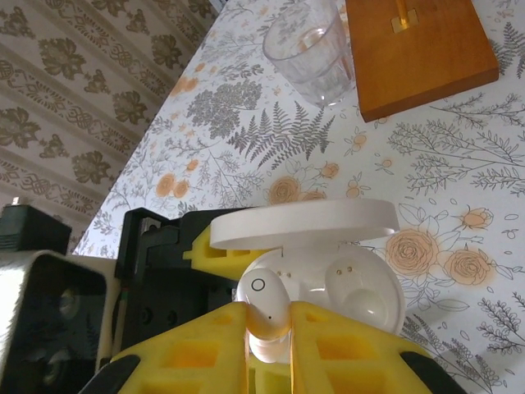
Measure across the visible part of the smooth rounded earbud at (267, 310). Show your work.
Actual size ≈ 2.1 cm
Endpoints: (253, 270), (277, 337)
Size in the image = sqrt((277 - 253)^2 + (337 - 270)^2) = 71 px
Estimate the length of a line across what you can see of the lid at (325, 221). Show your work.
Actual size ≈ 5.6 cm
Endpoints: (210, 231), (396, 216)
Size in the image = sqrt((396 - 210)^2 + (231 - 216)^2) = 187 px
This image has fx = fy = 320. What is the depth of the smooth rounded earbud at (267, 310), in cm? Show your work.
Distance from the camera = focal length * actual size / size in the image = 320 * 2.1 / 71 = 9.5 cm
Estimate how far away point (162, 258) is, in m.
0.137
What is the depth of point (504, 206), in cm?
24.1
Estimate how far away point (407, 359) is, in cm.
6.0
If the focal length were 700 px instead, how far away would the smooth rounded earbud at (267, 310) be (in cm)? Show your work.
Distance from the camera = focal length * actual size / size in the image = 700 * 2.1 / 71 = 20.7 cm
